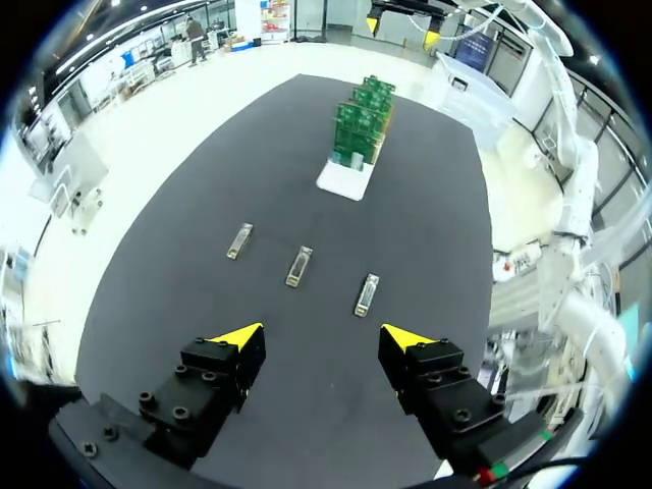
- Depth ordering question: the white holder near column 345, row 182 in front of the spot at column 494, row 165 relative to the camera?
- Yep
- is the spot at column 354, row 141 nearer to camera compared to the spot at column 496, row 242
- Yep
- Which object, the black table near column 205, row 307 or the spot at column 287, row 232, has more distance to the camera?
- The spot at column 287, row 232
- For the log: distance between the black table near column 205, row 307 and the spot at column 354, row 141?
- 12.6 inches
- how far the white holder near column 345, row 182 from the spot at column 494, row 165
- 98.7 inches
